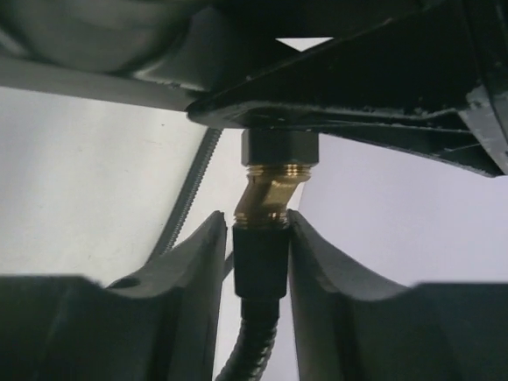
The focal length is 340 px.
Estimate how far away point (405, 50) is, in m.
0.07
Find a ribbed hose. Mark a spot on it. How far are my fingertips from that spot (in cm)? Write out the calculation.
Where the fingertips would meet: at (255, 215), depth ≈ 14.9 cm
Ribbed hose: at (249, 359), depth ≈ 12.0 cm
Forward = object depth - fingertip depth = 12.0 - 14.9 = -2.9 cm
Right of the fingertips ≈ -0.2 cm
Down from the fingertips ≈ 4.7 cm
Straight-line distance = √(forward² + right² + down²) = √((-2.9)² + (-0.2)² + 4.7²) = 5.5 cm
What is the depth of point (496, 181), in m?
0.53
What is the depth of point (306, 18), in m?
0.12
